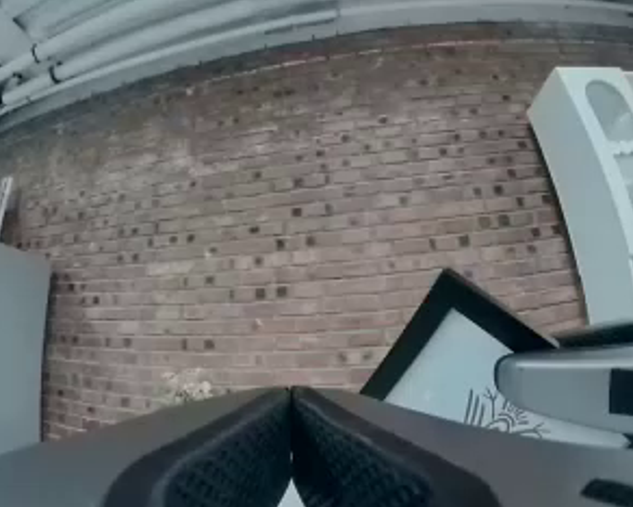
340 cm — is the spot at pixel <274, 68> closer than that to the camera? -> Yes
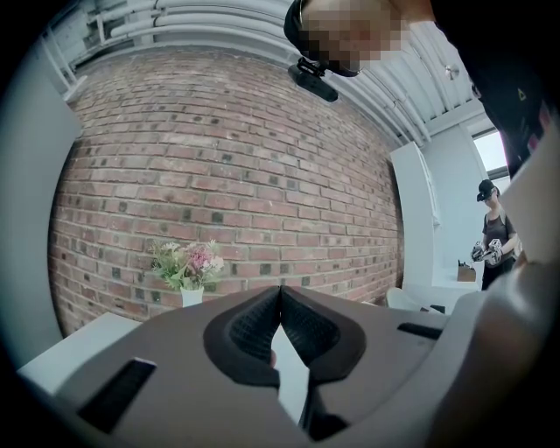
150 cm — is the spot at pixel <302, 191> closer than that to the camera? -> Yes
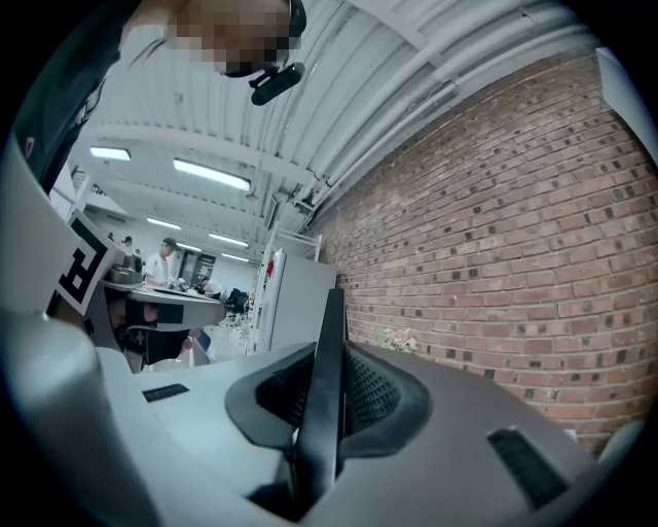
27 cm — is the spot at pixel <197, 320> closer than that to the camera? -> Yes
